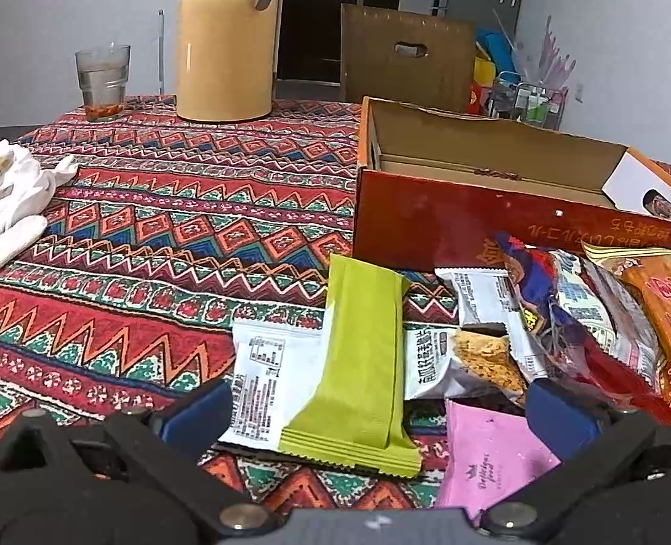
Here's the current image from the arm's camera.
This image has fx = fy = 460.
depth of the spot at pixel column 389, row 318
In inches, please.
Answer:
9.2
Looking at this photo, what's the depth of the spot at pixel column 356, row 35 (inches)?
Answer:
43.2
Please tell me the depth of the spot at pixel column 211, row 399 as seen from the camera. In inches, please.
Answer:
4.7
